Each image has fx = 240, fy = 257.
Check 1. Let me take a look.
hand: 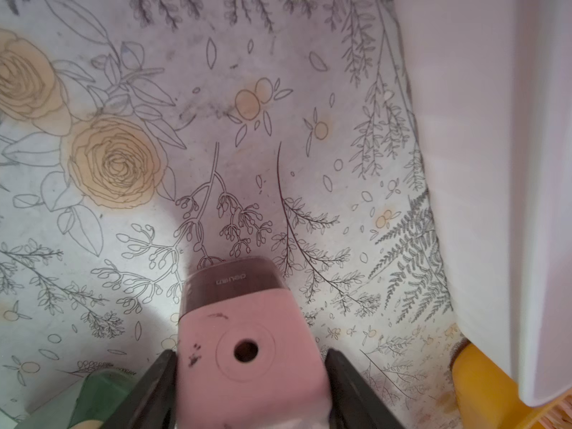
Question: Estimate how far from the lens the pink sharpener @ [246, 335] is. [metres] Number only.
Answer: 0.093

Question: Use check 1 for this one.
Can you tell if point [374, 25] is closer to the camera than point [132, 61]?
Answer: nope

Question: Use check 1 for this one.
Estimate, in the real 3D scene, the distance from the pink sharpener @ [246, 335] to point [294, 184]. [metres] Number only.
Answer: 0.080

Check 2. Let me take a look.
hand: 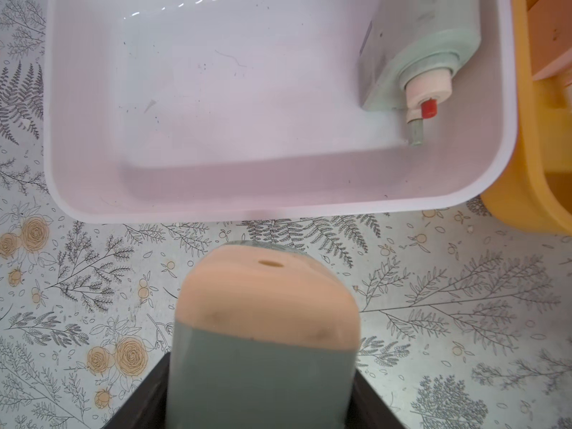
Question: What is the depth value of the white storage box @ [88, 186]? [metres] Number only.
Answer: 0.213

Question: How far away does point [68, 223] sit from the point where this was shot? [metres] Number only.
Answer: 0.251

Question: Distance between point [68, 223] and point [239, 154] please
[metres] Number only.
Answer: 0.217

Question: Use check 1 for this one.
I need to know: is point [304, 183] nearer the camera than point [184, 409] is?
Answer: nope

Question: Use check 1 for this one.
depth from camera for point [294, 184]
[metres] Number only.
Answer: 0.140

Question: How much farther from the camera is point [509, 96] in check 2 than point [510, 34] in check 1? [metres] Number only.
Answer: 0.081

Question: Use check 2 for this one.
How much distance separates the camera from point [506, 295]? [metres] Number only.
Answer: 0.232

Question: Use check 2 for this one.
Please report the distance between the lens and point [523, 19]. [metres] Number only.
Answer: 0.184

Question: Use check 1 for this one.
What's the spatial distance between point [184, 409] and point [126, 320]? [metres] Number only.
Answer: 0.080

